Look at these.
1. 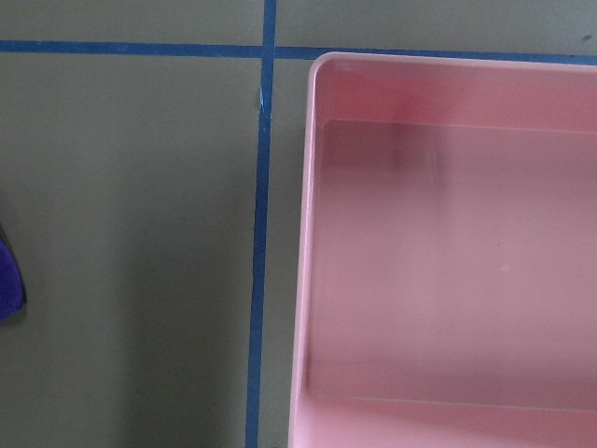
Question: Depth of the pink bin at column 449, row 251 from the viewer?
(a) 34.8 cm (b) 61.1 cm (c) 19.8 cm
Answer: a

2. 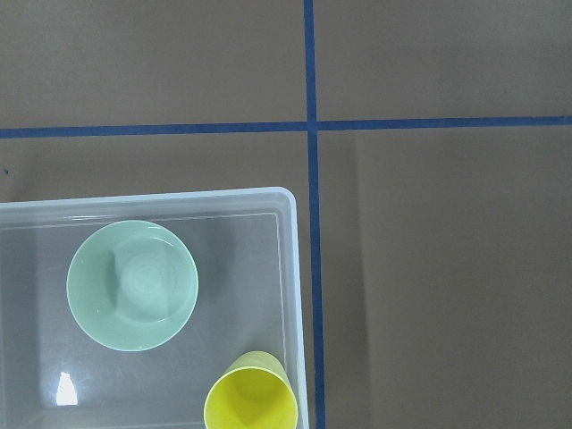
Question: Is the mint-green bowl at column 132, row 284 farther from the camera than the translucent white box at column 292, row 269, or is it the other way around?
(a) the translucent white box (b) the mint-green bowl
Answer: b

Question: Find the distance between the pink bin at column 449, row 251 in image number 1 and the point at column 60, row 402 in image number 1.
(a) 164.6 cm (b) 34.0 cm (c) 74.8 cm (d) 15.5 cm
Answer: b

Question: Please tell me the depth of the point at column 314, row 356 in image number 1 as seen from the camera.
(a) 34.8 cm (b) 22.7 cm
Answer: a

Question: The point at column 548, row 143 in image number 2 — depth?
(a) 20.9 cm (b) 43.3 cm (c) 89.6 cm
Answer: b

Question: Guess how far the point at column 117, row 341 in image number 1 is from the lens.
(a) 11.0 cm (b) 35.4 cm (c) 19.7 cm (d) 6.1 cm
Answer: b

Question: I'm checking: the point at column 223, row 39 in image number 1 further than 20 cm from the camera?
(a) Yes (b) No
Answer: a

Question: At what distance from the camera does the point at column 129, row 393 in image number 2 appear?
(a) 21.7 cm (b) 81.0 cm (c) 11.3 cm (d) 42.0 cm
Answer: d

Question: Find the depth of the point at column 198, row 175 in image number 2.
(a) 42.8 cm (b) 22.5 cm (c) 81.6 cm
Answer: a

